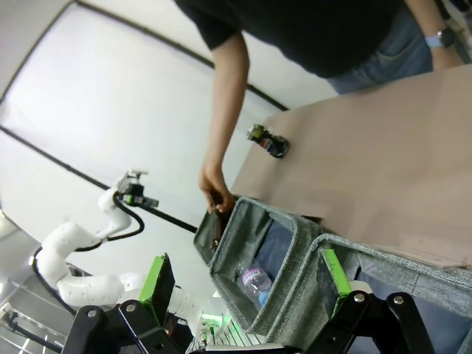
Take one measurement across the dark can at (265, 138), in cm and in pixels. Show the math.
Real span ≈ 13.3 cm
Endpoints: (249, 129), (286, 152)
Apparent span = √((286 − 249)² + (152 − 129)²) = 44 px
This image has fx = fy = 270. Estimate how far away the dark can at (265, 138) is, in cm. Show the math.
Distance = focal length × real span / apparent span = 270 × 13.3 / 44 = 81.6 cm
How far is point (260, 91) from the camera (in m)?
1.839
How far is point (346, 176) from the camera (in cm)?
50.7
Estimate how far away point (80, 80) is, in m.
1.391
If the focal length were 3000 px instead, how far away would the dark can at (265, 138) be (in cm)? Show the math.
Distance = focal length × real span / apparent span = 3000 × 13.3 / 44 = 906.8 cm
